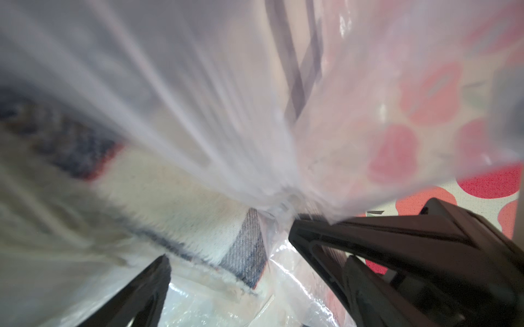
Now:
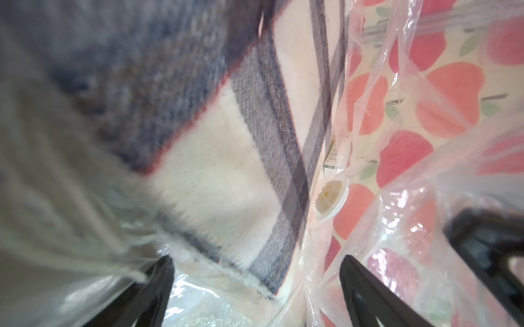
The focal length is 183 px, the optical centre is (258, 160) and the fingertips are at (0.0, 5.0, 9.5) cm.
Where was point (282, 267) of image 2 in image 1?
[258, 262]
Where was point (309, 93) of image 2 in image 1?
[275, 96]
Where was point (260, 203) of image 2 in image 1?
[222, 202]
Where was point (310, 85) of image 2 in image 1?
[275, 88]
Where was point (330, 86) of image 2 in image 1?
[302, 87]
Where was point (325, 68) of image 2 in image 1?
[294, 71]
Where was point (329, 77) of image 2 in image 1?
[301, 79]
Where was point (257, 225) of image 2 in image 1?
[222, 222]
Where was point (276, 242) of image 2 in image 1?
[248, 237]
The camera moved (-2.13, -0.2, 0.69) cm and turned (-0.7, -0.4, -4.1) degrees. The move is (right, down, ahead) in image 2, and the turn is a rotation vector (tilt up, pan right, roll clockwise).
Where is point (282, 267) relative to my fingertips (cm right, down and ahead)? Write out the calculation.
Match in image 1: (258, 262)
Lens distortion: small
Without the rotation = (258, 262) rotated by (0.7, 0.4, 4.1) degrees = (252, 259)
Shift in x = 252 - 282 = -30 px
Pixels from centre = 252 - 258 = -6 px
Depth = (focal length * move right - pixels from centre * move ahead) / shift = (183 * (-2.13) - (-6) * 0.69) / (-30) = (-389.79 - (-4.14)) / (-30) = -385.65 / (-30) = 12.9 cm
Right of the camera ≈ 1.7 cm
Down from the camera ≈ 7.1 cm
From the fingertips = (right, down, depth) - fingertips = (1.7, 7.1, 12.9) - (0.0, 5.0, 9.5) = (1.7, 2.1, 3.4) cm
Between the fingers? no
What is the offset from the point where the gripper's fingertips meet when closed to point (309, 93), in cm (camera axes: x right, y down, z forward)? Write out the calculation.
Match in image 1: (275, 96)
Lens distortion: small
Without the rotation = (275, 96) rotated by (0.7, 0.4, 4.1) degrees = (281, 95)
Shift in x = 281 - 309 = -28 px
Pixels from centre = 281 - 258 = 23 px
Depth = (focal length * move right - pixels from centre * move ahead) / shift = (183 * (-2.13) - 23 * 0.69) / (-28) = (-389.79 - 15.87) / (-28) = -405.66 / (-28) = 14.5 cm
Right of the camera ≈ 4.0 cm
Down from the camera ≈ -5.0 cm
From the fingertips = (right, down, depth) - fingertips = (4.0, -5.0, 14.5) - (0.0, 5.0, 9.5) = (4.0, -10.0, 5.0) cm
Between the fingers? no
